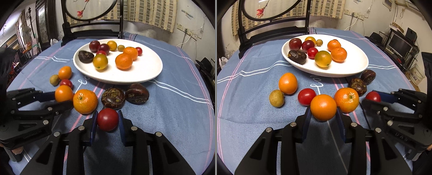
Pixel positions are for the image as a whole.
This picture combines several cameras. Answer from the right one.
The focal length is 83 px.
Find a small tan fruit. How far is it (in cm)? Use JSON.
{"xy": [276, 98], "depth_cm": 11.5}
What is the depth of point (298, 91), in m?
0.151
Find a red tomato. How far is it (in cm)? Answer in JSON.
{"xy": [306, 96], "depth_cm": 12.0}
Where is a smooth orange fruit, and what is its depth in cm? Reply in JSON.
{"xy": [323, 107], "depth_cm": 10.1}
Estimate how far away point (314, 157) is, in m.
0.085
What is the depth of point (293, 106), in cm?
13.2
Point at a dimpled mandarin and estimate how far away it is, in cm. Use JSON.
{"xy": [346, 100], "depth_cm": 12.0}
